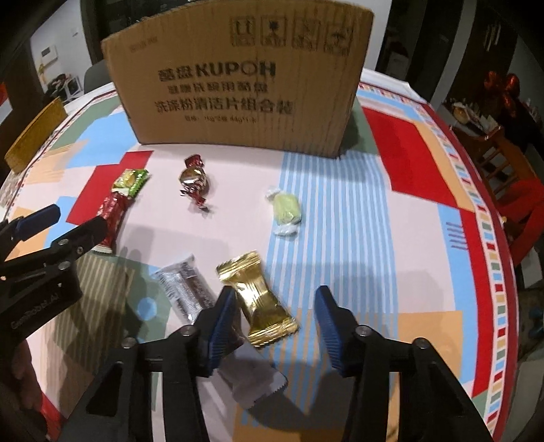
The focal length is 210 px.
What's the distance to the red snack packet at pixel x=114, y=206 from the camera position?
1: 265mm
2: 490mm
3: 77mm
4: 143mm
4

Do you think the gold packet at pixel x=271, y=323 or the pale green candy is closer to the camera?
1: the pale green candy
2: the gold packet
2

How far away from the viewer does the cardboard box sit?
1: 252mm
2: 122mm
2

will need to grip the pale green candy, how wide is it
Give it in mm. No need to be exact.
20mm.

